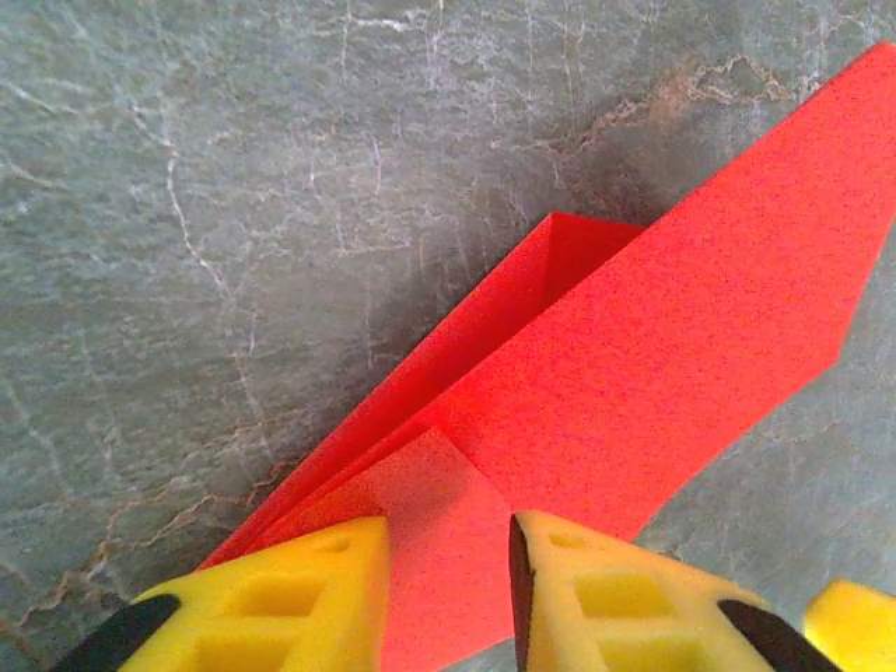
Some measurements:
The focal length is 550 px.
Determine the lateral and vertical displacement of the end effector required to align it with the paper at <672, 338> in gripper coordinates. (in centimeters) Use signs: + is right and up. (4.8, 2.1)
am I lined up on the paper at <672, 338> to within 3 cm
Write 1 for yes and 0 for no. 0
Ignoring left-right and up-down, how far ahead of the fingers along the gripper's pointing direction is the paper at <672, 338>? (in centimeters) 3.8
